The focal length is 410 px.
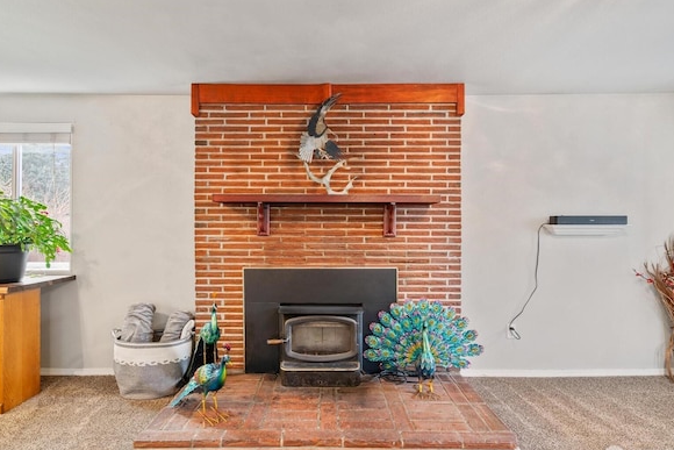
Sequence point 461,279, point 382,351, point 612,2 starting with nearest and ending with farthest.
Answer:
point 612,2
point 382,351
point 461,279

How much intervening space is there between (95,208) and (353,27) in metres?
2.47

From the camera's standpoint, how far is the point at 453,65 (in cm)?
273

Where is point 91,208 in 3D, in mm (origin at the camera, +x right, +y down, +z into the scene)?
(-1963, -130, 3279)

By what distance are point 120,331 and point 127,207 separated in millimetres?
964

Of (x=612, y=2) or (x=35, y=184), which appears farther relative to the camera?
(x=35, y=184)

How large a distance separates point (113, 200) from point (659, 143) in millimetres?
4384

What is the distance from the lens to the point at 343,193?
305 cm

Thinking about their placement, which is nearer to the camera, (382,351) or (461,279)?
(382,351)

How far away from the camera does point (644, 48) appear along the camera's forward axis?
2446 mm

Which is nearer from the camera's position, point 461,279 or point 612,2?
point 612,2

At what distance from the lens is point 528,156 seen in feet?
10.7

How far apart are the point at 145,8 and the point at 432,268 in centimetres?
248

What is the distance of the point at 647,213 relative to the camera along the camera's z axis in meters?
3.26

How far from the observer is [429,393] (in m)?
2.61

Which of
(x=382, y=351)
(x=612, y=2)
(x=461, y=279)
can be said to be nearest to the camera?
(x=612, y=2)

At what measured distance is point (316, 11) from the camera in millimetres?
2012

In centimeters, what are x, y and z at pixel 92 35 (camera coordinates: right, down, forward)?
(-137, -106, 230)

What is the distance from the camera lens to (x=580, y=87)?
122 inches

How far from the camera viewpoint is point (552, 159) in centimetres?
326

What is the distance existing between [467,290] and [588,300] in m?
0.97

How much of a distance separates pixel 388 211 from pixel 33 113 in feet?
9.70

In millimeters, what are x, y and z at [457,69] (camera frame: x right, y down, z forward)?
(820, -1061, 2788)
